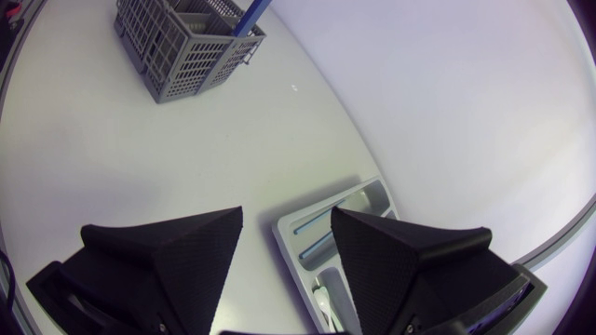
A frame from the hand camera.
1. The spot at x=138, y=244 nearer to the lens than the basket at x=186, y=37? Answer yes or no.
Yes.
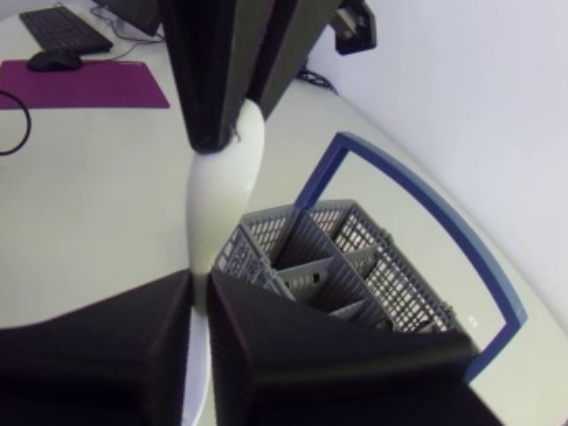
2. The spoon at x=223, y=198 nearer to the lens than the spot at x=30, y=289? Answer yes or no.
Yes.
